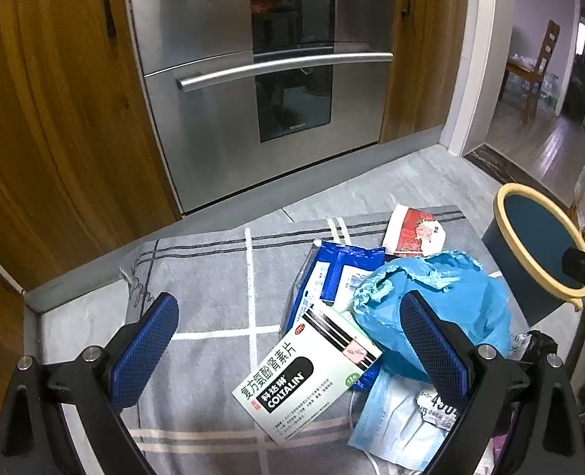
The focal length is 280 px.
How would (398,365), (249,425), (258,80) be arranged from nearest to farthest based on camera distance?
(398,365)
(249,425)
(258,80)

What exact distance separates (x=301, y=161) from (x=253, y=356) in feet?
1.67

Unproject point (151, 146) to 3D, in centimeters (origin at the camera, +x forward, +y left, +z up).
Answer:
(43.0, 25.3, 16.0)

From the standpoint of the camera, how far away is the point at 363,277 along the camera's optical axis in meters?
0.30

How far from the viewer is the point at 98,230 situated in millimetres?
463

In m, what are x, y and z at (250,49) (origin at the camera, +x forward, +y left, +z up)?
(0.404, 0.073, 0.333)

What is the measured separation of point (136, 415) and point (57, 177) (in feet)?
1.32

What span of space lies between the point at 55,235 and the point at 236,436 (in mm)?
498

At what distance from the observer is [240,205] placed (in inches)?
25.86

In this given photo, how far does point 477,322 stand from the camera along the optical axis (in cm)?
19.3

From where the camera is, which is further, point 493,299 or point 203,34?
point 203,34

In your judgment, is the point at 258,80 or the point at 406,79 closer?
the point at 258,80

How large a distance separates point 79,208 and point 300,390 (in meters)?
0.49

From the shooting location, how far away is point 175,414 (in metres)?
0.22

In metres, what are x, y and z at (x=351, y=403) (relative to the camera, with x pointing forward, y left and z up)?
(0.231, -0.058, -0.164)

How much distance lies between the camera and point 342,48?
491 millimetres

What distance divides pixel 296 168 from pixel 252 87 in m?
0.26

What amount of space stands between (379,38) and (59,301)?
1031mm

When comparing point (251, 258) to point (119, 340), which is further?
point (251, 258)

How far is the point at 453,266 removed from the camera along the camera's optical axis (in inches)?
11.02

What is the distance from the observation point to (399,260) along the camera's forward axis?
276 mm

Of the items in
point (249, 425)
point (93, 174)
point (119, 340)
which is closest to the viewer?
point (119, 340)

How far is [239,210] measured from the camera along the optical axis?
0.67m
